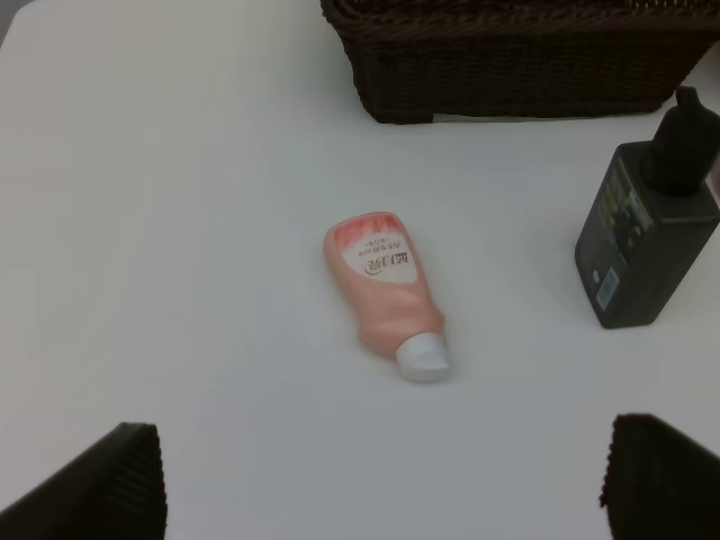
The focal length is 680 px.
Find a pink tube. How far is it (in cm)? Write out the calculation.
Location: (388, 297)
Edge pixels: (354, 317), (428, 286)
Apparent size = sqrt((428 - 354)^2 + (317 - 286)^2) = 80 px
Physical size: about 4.8 cm
Distance = focal length * physical size / apparent size = 680 * 4.8 / 80 = 40.8 cm
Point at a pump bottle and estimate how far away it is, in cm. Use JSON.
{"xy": [647, 241], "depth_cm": 35.3}
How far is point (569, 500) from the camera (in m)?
0.358
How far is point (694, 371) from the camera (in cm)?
40.6
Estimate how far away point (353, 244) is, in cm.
42.1
